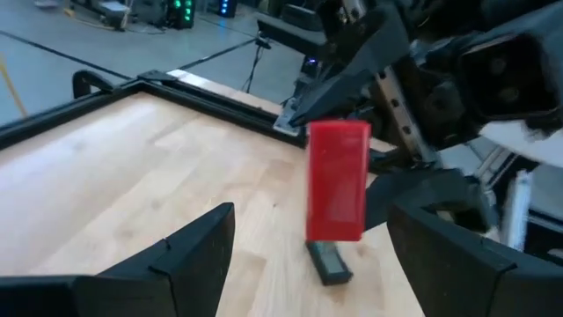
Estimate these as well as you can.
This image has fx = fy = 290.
the block at (336,180) distance to camera: 13.3 centimetres
depth at pixel (59,38): 273.8 centimetres
more remote of pixel (494,120) and pixel (156,210): pixel (156,210)
pixel (255,101) depth value: 67.8 centimetres
